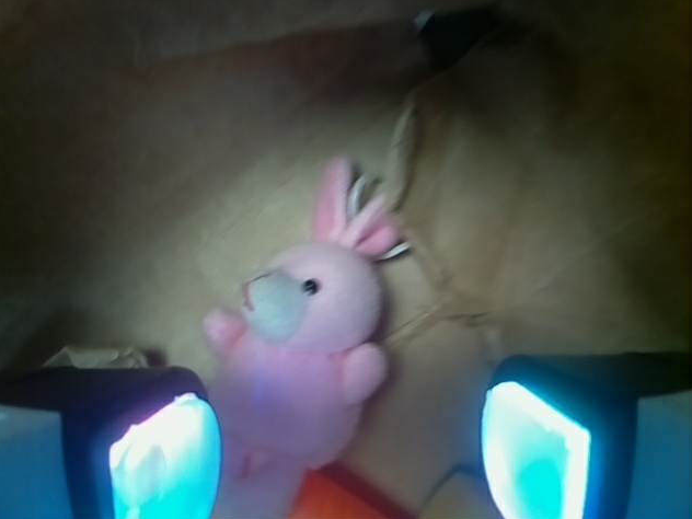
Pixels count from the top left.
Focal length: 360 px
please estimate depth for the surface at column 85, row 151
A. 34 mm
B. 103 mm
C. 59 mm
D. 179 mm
B
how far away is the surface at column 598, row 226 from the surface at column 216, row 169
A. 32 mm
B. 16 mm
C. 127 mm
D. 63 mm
C
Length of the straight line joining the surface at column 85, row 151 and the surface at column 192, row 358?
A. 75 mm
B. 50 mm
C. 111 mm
A
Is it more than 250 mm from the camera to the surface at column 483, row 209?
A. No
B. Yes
A
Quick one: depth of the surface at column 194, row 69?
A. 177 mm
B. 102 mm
B
